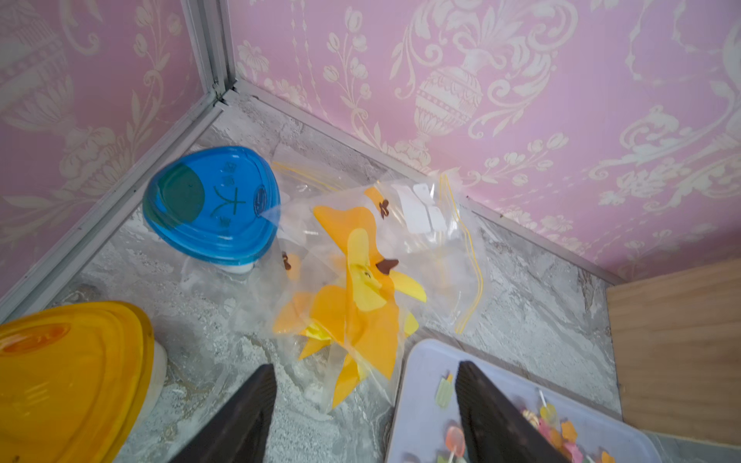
Of the two candidates, the ziploc bag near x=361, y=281 and the blue-lidded cup, the one nearest the TCP is the ziploc bag.
